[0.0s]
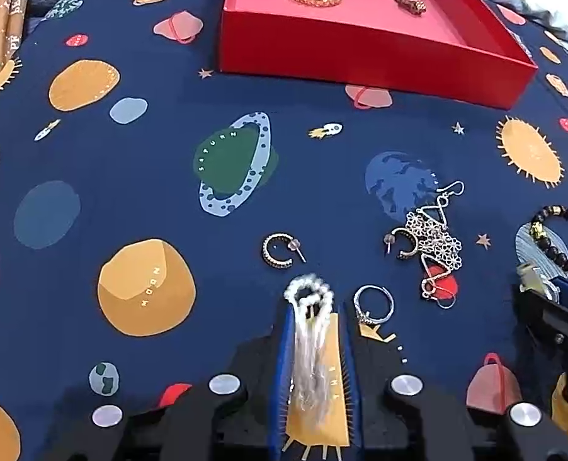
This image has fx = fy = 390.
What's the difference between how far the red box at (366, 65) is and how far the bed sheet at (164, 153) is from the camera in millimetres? 37 millimetres
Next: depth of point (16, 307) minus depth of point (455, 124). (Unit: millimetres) -108 millimetres
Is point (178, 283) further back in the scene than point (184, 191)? no
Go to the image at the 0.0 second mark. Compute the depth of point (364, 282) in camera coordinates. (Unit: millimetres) 185 millimetres
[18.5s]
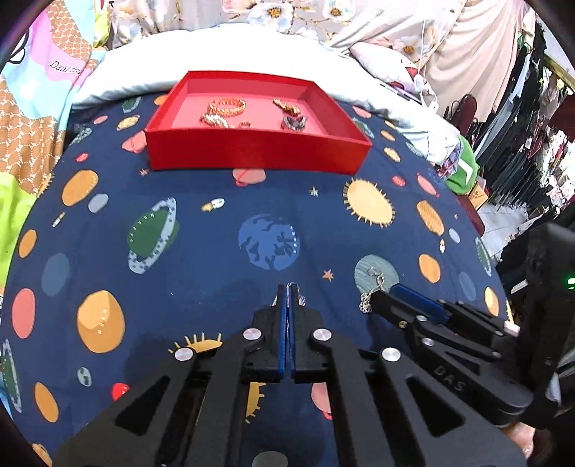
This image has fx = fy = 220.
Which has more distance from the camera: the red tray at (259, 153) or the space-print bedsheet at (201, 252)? the red tray
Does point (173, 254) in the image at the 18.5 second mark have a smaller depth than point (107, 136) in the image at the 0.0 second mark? yes
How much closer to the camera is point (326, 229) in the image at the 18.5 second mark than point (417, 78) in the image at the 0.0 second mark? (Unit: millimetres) 49 millimetres
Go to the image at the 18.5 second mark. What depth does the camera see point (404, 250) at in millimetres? 217 millimetres
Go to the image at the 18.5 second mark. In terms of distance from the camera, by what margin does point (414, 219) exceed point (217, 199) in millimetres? 59 millimetres
